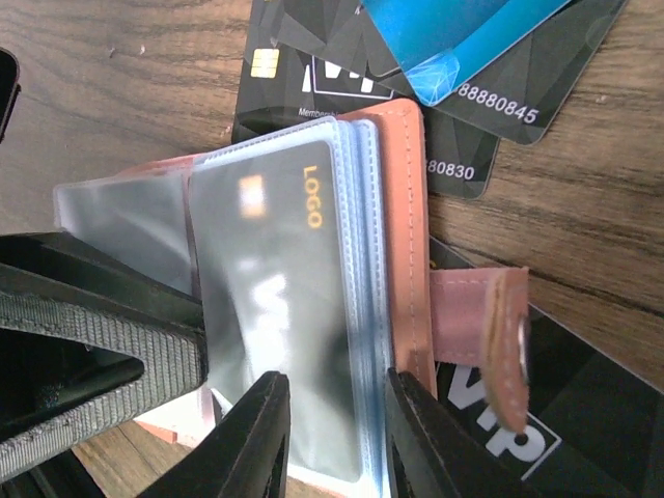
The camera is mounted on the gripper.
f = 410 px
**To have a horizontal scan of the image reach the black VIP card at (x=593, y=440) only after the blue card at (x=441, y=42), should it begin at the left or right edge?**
left

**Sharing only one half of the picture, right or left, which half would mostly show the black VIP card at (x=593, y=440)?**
right

